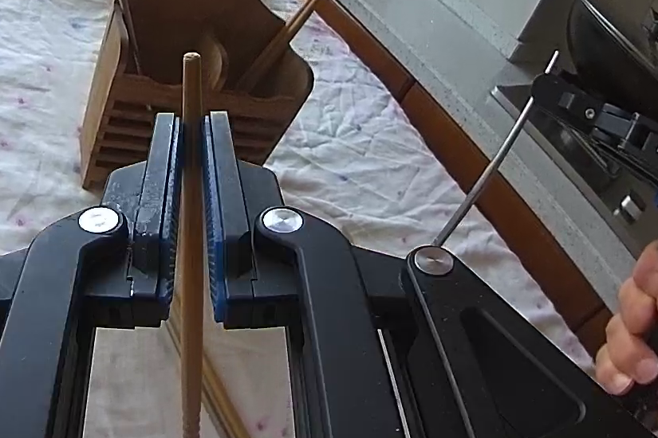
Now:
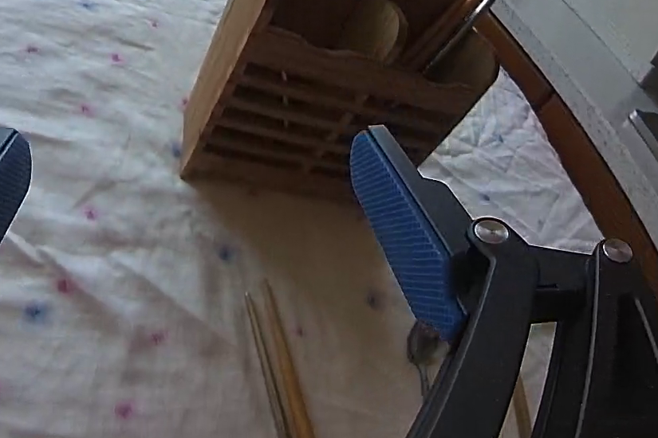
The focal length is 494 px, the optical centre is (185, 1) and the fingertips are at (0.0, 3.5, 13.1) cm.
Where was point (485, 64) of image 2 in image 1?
[303, 79]
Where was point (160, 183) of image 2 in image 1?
[68, 193]
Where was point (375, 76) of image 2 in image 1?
[210, 100]
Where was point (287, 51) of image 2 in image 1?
[141, 90]
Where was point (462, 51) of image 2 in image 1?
[282, 71]
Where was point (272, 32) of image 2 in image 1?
[127, 78]
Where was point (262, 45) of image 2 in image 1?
[122, 88]
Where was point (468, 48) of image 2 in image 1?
[287, 68]
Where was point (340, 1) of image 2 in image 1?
[182, 46]
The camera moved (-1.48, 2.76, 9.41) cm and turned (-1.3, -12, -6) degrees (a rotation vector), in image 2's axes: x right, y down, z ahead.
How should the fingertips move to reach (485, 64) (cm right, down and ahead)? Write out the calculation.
Same point in image 1: (303, 79)
Lens distortion: too large to triangulate
Depth ~ 23.7 cm
Right of the camera ~ 16.7 cm
Down from the camera ~ 3.6 cm
From the fingertips = (right, down, depth) - fingertips = (16.7, 3.6, 23.7) - (0.0, 3.5, 13.1) = (16.7, 0.1, 10.6) cm
Is that point where the fingertips would close? no
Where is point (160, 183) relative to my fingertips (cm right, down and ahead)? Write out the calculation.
Same point in image 1: (68, 193)
Lens distortion: too large to triangulate
Depth ~ 26.8 cm
Right of the camera ~ -1.4 cm
Down from the camera ~ 10.4 cm
From the fingertips = (right, down, depth) - fingertips = (-1.4, 10.4, 26.8) - (0.0, 3.5, 13.1) = (-1.4, 6.9, 13.7) cm
Is that point where the fingertips would close? no
